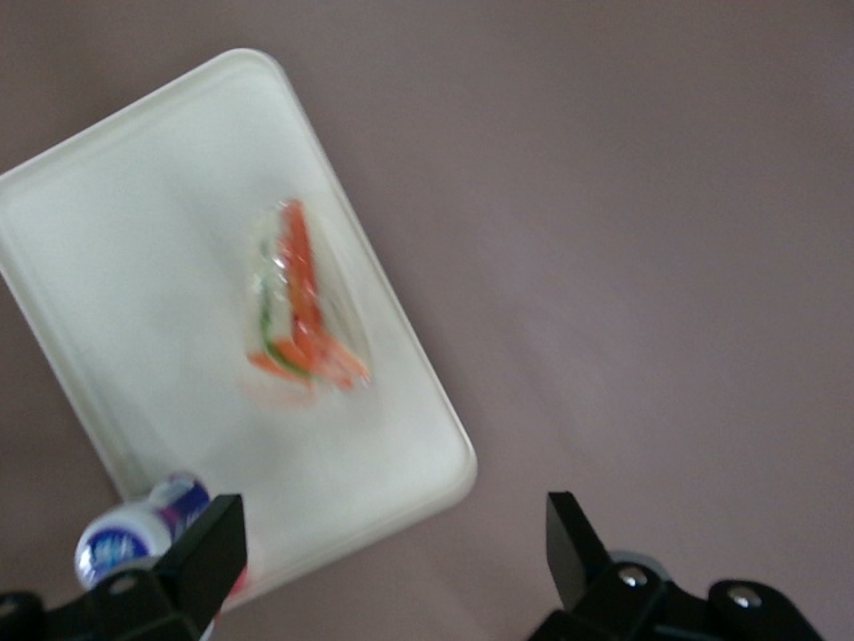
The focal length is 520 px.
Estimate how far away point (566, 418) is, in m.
0.399
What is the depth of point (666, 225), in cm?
38.9
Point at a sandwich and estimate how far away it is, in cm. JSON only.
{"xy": [302, 313], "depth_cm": 37.9}
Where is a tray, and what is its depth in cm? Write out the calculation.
Pixel: (119, 254)
Edges: (112, 114), (337, 559)
Apparent size = √((337 - 112)² + (559 - 114)²) = 499 px
Real size ≈ 38.9 cm
Depth = focal length × real size / apparent size = 520 × 38.9 / 499 = 40.5 cm
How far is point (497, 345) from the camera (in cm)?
39.7
